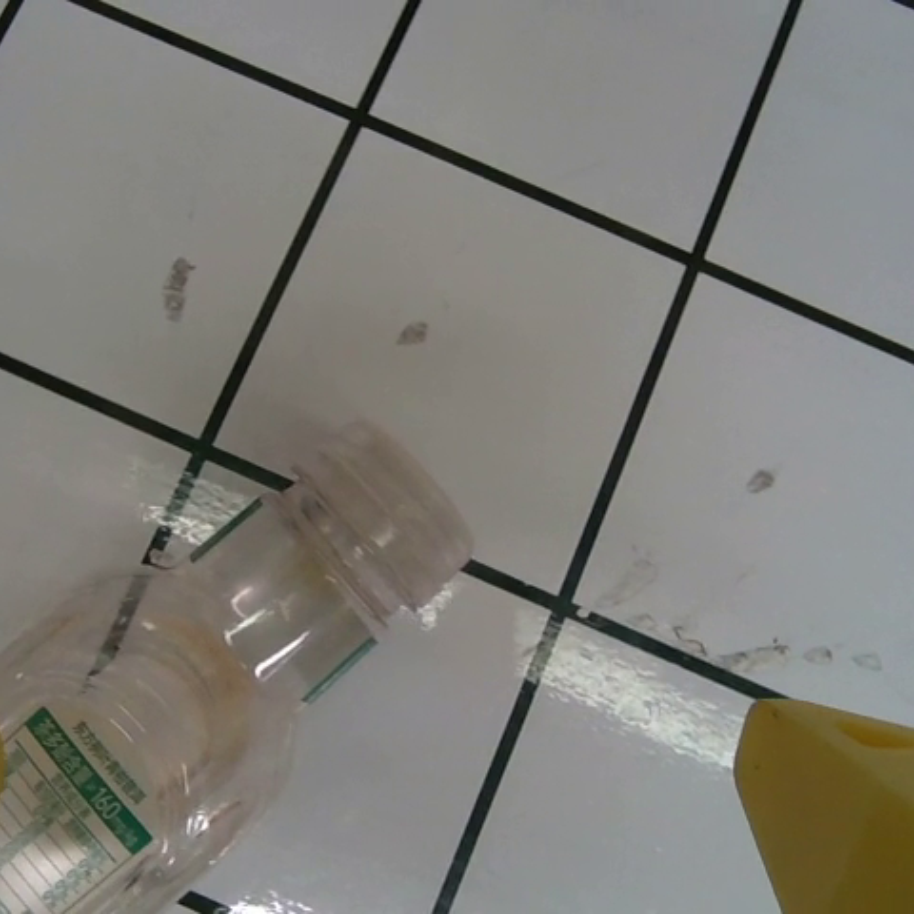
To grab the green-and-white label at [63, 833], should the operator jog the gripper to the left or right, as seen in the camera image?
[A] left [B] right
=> A
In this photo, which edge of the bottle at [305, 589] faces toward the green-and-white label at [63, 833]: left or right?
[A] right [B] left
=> B
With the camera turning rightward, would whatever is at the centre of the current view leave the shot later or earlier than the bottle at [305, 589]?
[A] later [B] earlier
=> A
